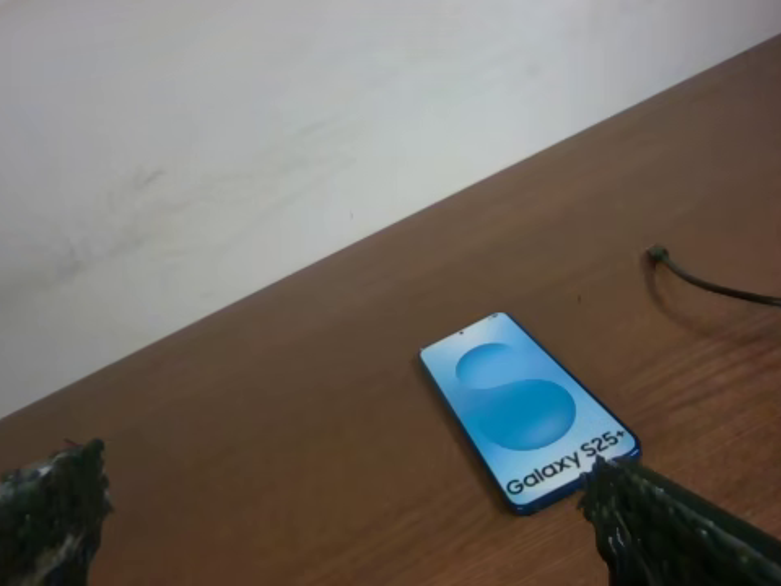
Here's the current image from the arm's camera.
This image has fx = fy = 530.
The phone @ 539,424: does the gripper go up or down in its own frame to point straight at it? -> Shift down.
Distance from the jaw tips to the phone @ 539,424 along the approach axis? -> Estimated 17.0 centimeters.
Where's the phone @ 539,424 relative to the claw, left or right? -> Looks like right.
